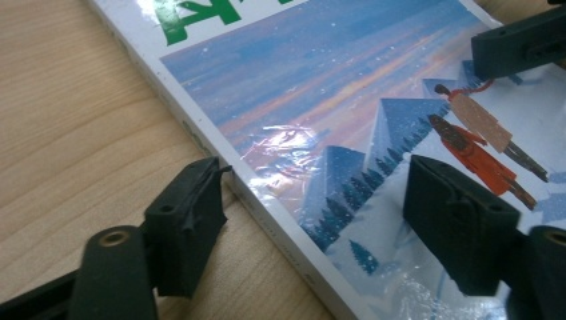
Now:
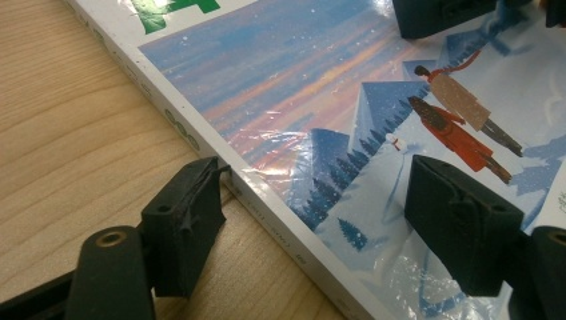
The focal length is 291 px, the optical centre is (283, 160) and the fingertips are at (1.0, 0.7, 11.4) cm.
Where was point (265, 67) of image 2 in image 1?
[283, 81]
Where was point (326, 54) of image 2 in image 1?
[345, 68]
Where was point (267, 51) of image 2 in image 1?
[286, 64]
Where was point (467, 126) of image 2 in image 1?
[489, 147]
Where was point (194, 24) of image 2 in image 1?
[214, 36]
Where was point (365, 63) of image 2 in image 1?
[384, 79]
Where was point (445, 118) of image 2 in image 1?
[466, 137]
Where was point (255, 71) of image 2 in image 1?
[273, 84]
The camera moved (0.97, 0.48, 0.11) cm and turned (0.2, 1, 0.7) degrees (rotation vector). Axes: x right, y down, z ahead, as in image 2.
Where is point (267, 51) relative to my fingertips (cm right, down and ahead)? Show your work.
In image 1: (286, 64)
Lens distortion: small
With the camera's turn undone = (286, 64) rotated by (-0.2, -1, -0.7) degrees = (280, 65)
Parallax in y = 65 - 51 = 14 px
Pixels from centre = 65 - 160 = -95 px
Depth = (focal length · move down - pixels from centre · move ahead) / parallax = (291 · 0.48 - (-95) · 0.11) / 14 = (139.68 - (-10.45)) / 14 = 150.13 / 14 = 10.7 cm
Right of the camera = (x - centre x) · depth / focal length = (267 - 283) · 10.7 / 291 = -0.6 cm
Down from the camera = (y - centre y) · depth / focal length = (51 - 160) · 10.7 / 291 = -4.0 cm
Offset = (right, down, depth) - fingertips = (-0.6, -4.0, 10.7) - (1.0, 0.7, 11.4) = (-1.6, -4.7, -0.7) cm
Would the fingertips close on that exact spot? no
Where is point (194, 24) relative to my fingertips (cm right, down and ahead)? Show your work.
In image 1: (214, 36)
Lens distortion: small
With the camera's turn undone = (214, 36) rotated by (-0.2, -1, -0.7) degrees = (207, 38)
Parallax in y = 38 - 24 = 14 px
Pixels from centre = 38 - 160 = -122 px
Depth = (focal length · move down - pixels from centre · move ahead) / parallax = (291 · 0.48 - (-122) · 0.11) / 14 = (139.68 - (-13.42)) / 14 = 153.1 / 14 = 10.9 cm
Right of the camera = (x - centre x) · depth / focal length = (194 - 283) · 10.9 / 291 = -3.3 cm
Down from the camera = (y - centre y) · depth / focal length = (24 - 160) · 10.9 / 291 = -5.1 cm
Offset = (right, down, depth) - fingertips = (-3.3, -5.1, 10.9) - (1.0, 0.7, 11.4) = (-4.3, -5.8, -0.5) cm
Would the fingertips close on that exact spot? no
